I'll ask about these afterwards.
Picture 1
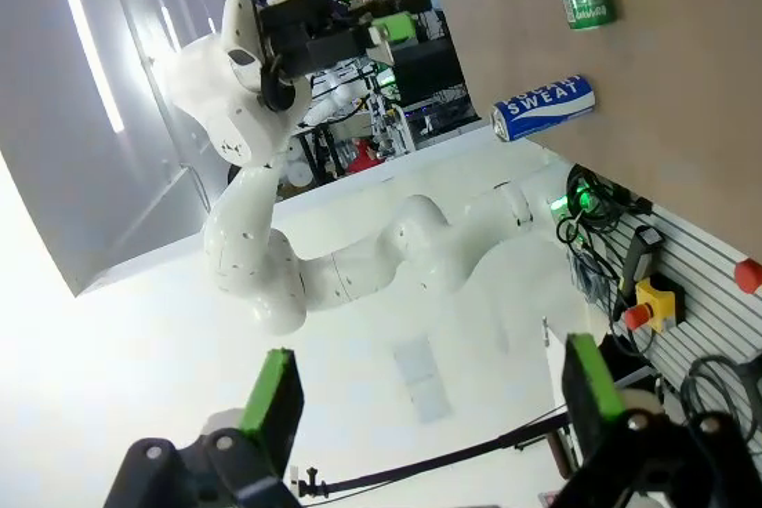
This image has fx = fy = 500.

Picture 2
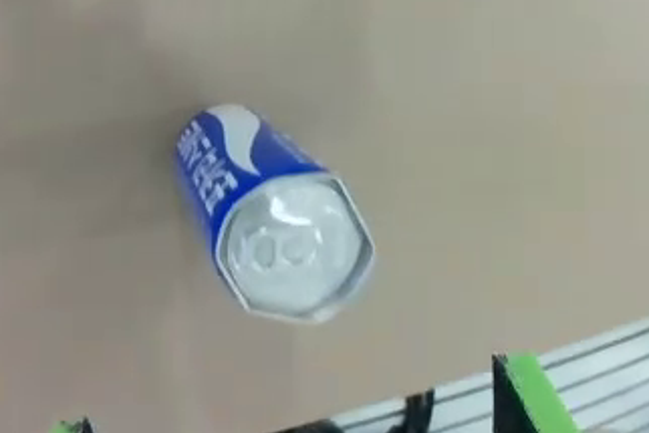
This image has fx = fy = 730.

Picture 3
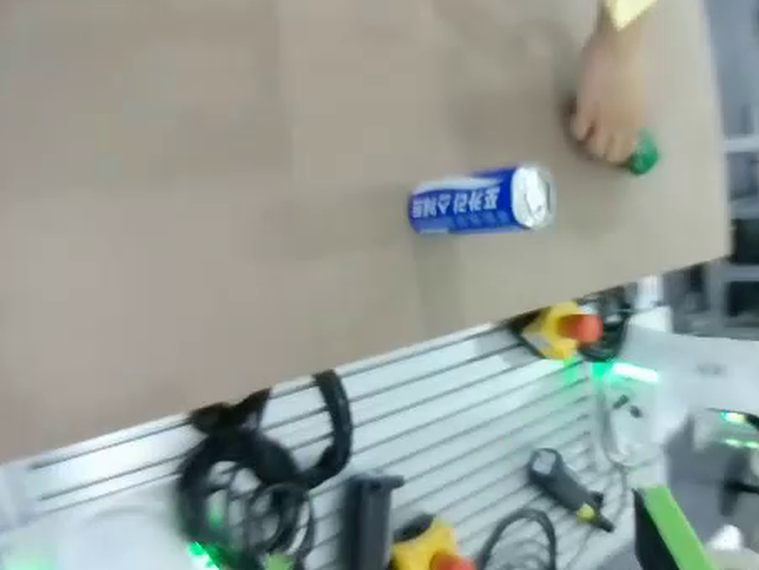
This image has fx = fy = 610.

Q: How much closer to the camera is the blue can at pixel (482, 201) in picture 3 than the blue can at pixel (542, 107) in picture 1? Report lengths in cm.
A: 13.1
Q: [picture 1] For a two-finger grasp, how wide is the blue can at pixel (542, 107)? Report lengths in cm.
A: 5.1
